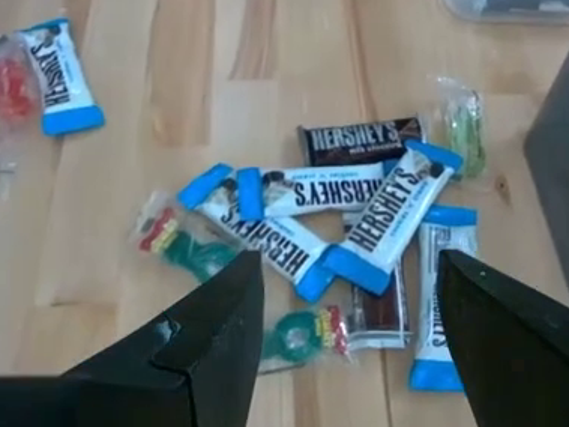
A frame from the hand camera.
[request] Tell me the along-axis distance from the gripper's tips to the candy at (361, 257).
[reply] 4.9 in
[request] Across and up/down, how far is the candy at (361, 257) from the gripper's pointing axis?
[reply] right 0.5 in, down 2.4 in
